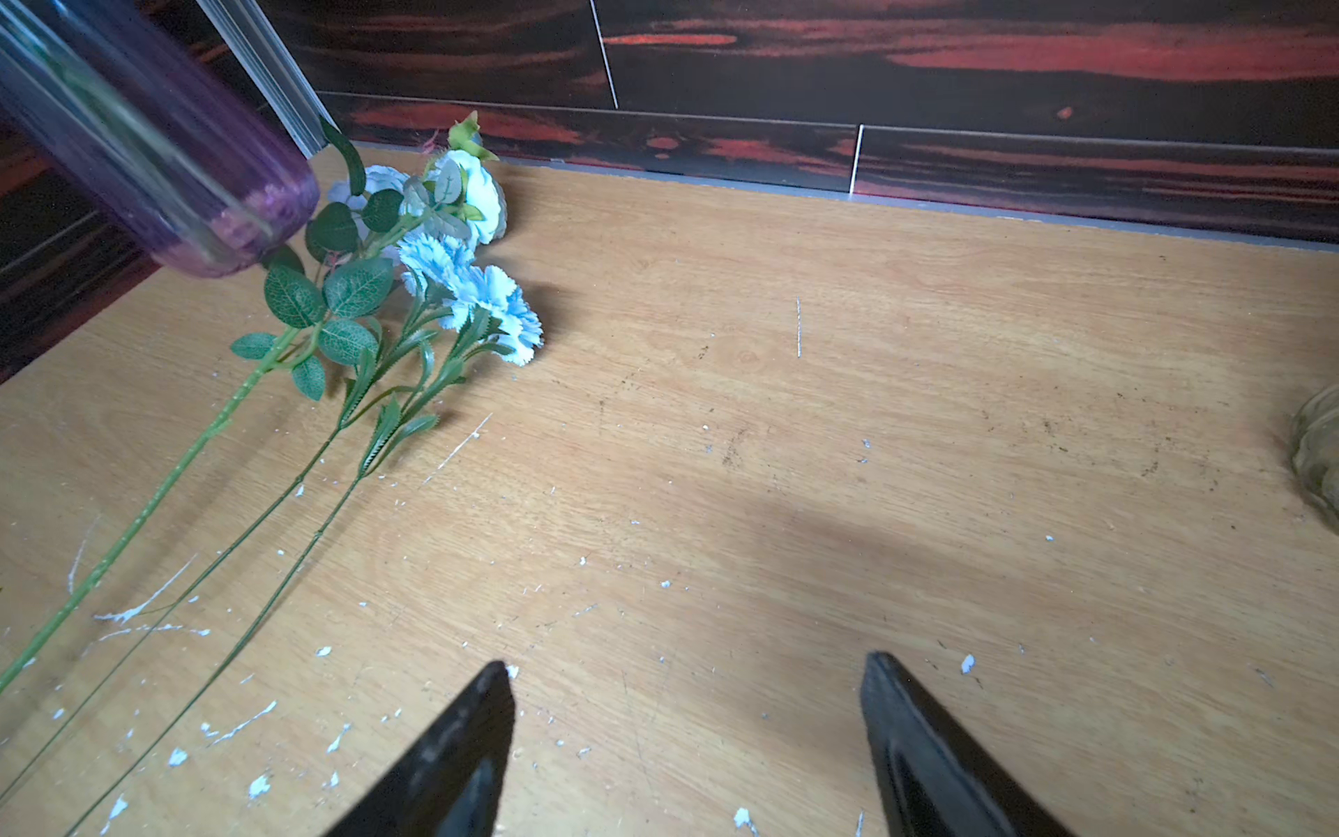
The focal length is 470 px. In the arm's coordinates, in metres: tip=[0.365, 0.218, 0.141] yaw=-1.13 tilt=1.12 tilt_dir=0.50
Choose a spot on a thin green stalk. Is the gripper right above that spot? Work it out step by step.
Thin green stalk: at (304, 472)
Where the gripper would land: (717, 744)
Error right in the image: about -0.263 m
Error up in the image: about 0.139 m
Image right, in the arm's axes = (cos(yaw), sin(yaw)) = (cos(-1.13), sin(-1.13)) = (0.427, -0.904)
Image up, in the arm's axes = (-sin(yaw), cos(yaw)) = (0.904, 0.427)
Move = error right * image right + error up * image up = -0.263 * (0.427, -0.904) + 0.139 * (0.904, 0.427) = (0.013, 0.297) m
Goal = tip + move = (0.365, 0.218) + (0.013, 0.297) = (0.378, 0.515) m
Distance to move = sqrt(0.013^2 + 0.297^2) = 0.297 m
Lined up (within 0.02 m)? 0.297 >= 0.02, so no
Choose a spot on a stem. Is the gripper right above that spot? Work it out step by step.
Stem: at (290, 333)
Where the gripper would land: (717, 744)
Error right in the image: about -0.287 m
Error up in the image: about 0.224 m
Image right, in the arm's axes = (cos(yaw), sin(yaw)) = (cos(-1.13), sin(-1.13)) = (0.427, -0.904)
Image up, in the arm's axes = (-sin(yaw), cos(yaw)) = (0.904, 0.427)
Move = error right * image right + error up * image up = -0.287 * (0.427, -0.904) + 0.224 * (0.904, 0.427) = (0.080, 0.355) m
Goal = tip + move = (0.365, 0.218) + (0.080, 0.355) = (0.445, 0.573) m
Distance to move = sqrt(0.080^2 + 0.355^2) = 0.364 m
Lined up (within 0.02 m)? 0.364 >= 0.02, so no
